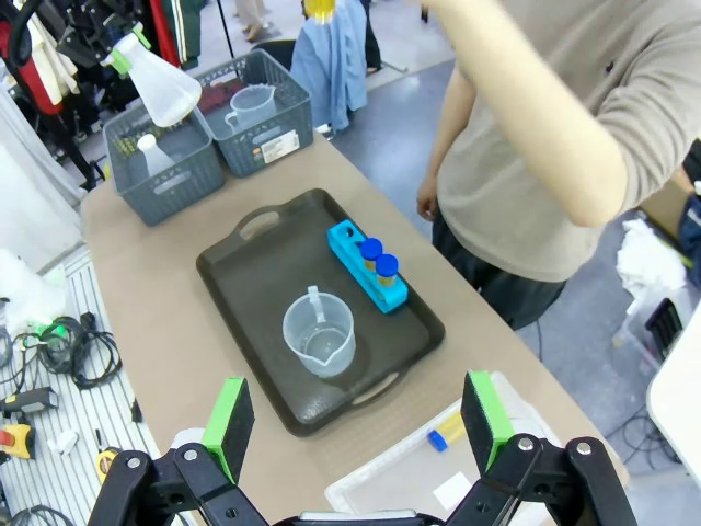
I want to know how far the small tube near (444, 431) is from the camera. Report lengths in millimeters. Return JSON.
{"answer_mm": 541}

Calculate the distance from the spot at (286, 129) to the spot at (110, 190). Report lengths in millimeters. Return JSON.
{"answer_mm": 491}

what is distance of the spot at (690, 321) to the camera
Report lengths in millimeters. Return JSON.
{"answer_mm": 588}

